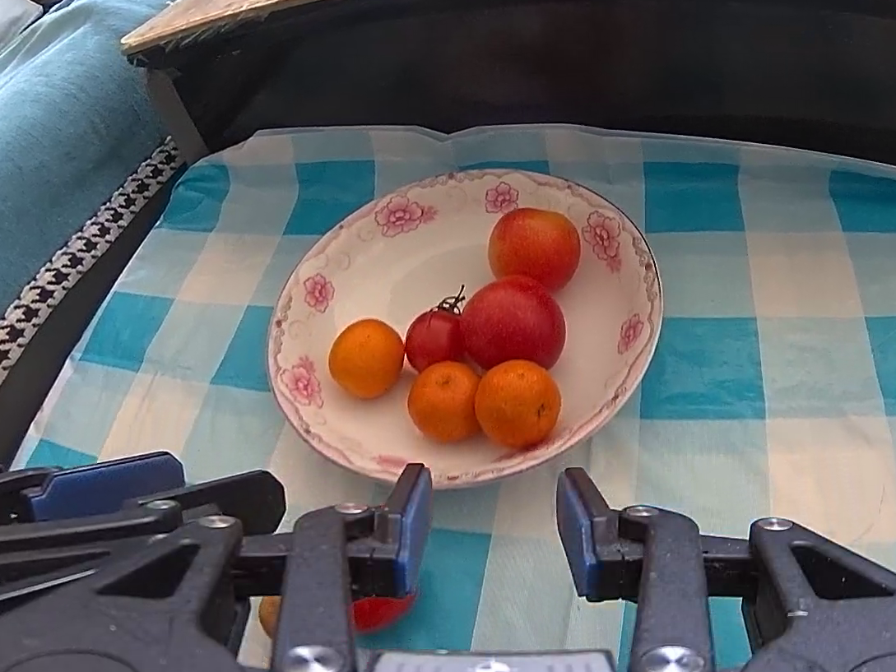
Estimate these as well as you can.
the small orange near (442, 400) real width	29 mm
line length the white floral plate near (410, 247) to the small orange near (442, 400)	116 mm
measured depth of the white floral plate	335 mm
